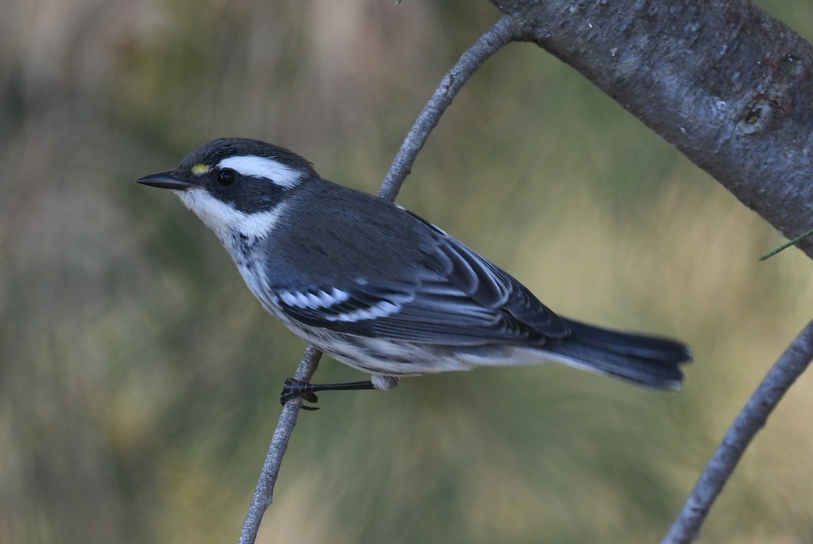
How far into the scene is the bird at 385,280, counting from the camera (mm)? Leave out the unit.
265
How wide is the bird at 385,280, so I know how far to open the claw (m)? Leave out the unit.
0.044
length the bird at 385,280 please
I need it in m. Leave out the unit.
0.120
